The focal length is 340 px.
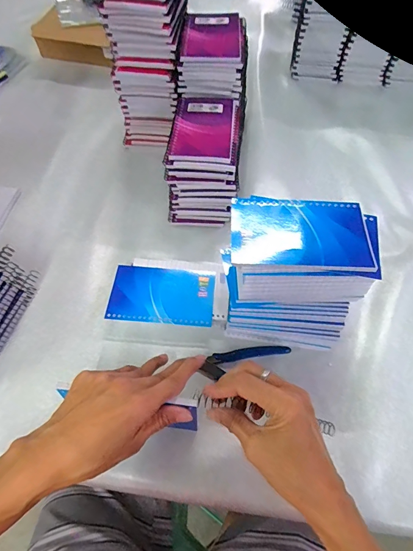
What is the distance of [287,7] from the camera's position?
928 millimetres

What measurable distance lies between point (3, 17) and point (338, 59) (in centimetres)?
103.3

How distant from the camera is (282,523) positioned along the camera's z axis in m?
0.463

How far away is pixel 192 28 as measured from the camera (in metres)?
0.510

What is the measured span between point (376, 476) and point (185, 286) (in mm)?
291

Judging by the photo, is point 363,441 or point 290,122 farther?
point 290,122

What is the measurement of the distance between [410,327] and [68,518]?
551 millimetres

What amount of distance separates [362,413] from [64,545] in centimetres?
41.7

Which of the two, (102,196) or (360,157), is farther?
(360,157)

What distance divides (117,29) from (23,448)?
51.1 centimetres

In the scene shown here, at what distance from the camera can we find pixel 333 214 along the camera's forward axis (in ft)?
1.127

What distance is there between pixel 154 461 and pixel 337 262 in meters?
0.269

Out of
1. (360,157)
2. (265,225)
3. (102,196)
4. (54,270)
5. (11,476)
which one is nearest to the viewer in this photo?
(11,476)

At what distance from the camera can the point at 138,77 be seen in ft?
1.685

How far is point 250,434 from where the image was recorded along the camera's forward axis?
0.273 metres

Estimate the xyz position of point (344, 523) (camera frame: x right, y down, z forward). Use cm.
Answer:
(9.6, 17.2, 23.6)

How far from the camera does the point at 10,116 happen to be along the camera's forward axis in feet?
2.231

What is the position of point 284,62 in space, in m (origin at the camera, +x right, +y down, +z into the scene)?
(0.183, -0.498, 0.816)

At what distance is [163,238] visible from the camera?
51.5 cm

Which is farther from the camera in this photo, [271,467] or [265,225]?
[265,225]

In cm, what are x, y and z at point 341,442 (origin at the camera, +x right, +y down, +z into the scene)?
(14.1, 17.4, 35.6)

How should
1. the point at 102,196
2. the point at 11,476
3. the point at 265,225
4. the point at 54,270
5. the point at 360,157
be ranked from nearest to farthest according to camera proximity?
1. the point at 11,476
2. the point at 265,225
3. the point at 54,270
4. the point at 102,196
5. the point at 360,157

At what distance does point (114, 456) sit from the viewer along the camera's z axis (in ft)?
0.873
